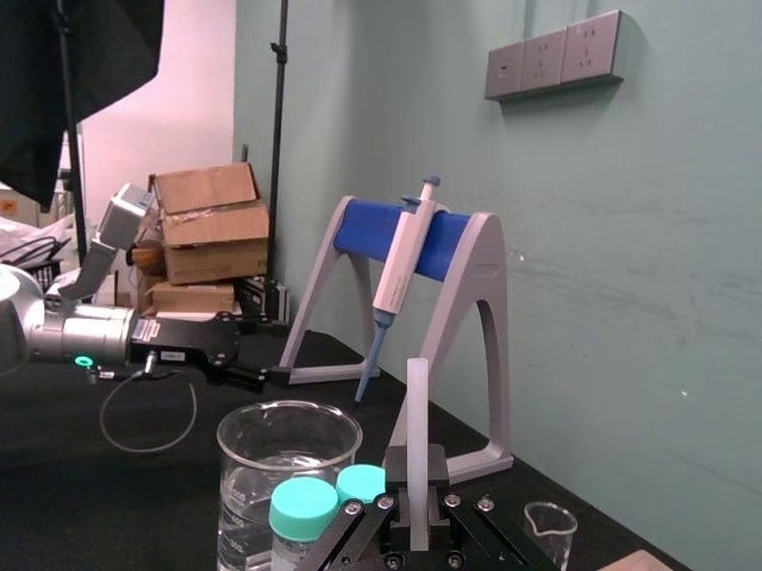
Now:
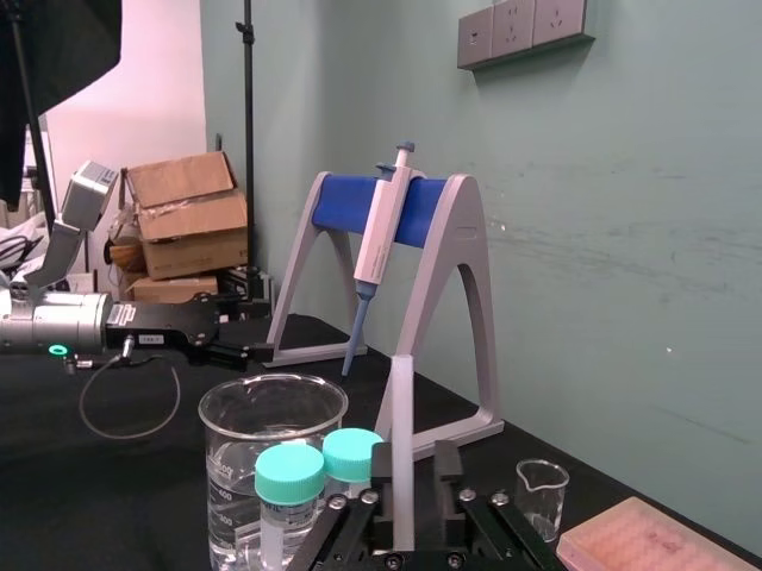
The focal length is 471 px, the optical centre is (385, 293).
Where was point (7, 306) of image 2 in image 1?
[40, 316]
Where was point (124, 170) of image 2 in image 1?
[152, 177]
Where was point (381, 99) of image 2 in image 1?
[407, 123]
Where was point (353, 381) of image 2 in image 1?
[367, 406]
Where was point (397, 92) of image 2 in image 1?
[423, 117]
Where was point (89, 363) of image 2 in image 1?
[111, 374]
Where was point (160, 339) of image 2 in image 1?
[181, 356]
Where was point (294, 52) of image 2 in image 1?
[325, 72]
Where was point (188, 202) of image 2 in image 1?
[211, 211]
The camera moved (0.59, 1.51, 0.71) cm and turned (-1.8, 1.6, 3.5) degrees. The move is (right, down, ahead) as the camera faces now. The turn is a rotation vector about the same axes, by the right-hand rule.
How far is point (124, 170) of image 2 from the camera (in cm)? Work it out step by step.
Same point in image 1: (152, 177)
Lens distortion: small
Corrected for the turn = (152, 177) rotated by (1.8, -1.6, -3.5) degrees = (126, 175)
Parallax in y = 175 − 170 = 5 px, too small to triangulate
Estimated depth ≈ 168.9 cm
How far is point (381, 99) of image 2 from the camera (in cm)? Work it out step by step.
Same point in image 1: (407, 123)
Lens distortion: small
Corrected for the turn = (407, 123) rotated by (1.8, -1.6, -3.5) degrees = (383, 106)
Parallax in y = 106 − 99 = 7 px, too small to triangulate
Estimated depth ≈ 112.9 cm
